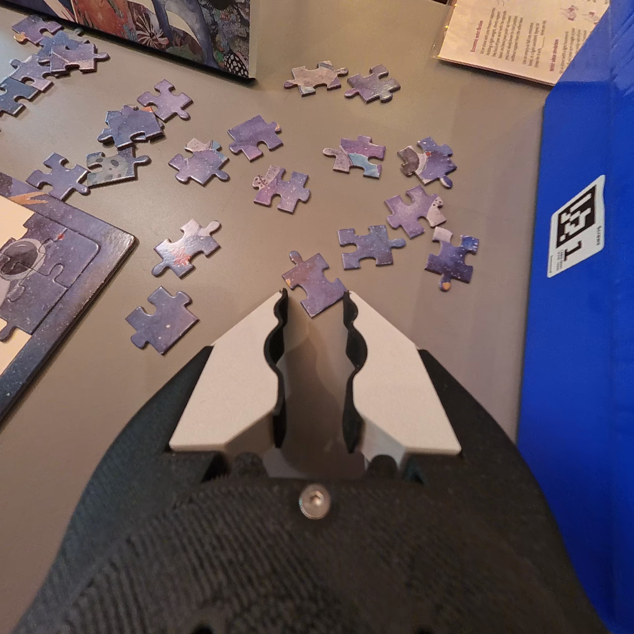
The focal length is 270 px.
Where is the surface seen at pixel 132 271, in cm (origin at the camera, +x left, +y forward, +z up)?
(11.4, 16.4, 2.8)

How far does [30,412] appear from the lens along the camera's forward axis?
5.58 inches

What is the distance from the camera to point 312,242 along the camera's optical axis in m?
0.170

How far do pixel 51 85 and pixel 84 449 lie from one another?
267 millimetres

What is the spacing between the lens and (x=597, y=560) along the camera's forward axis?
0.084 metres

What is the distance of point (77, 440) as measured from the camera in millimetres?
138

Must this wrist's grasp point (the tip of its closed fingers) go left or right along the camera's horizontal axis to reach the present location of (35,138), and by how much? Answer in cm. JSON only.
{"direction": "left", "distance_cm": 20.1}

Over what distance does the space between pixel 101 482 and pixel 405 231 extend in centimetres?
17.9

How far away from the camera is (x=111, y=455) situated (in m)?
0.061

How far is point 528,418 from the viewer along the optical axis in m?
0.132

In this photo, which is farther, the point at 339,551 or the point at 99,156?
the point at 99,156

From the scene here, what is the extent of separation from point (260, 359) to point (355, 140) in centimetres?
18.0

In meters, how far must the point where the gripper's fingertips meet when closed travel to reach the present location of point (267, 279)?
0.033

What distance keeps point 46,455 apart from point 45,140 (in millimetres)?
211

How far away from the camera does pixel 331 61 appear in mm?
212

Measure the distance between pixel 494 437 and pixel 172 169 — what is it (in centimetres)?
22.8

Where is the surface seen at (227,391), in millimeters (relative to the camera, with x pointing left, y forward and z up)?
(26, 77, -21)

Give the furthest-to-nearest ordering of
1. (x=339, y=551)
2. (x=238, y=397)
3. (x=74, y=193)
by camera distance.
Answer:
(x=74, y=193), (x=238, y=397), (x=339, y=551)

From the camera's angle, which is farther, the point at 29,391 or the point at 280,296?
the point at 29,391

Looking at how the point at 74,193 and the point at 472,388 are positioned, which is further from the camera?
the point at 74,193

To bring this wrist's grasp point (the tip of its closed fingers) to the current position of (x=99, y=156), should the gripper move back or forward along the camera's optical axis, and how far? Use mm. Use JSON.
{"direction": "forward", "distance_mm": 33}

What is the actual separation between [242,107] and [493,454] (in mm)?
252

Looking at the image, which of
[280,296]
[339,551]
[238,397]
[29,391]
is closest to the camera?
[339,551]

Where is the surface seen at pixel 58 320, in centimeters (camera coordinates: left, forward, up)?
(15.1, 15.5, -0.2)

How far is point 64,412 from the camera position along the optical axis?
14.2 centimetres

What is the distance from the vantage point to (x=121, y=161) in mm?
184

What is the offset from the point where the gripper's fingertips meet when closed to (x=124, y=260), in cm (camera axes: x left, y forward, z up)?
(12.1, 1.5, 2.2)
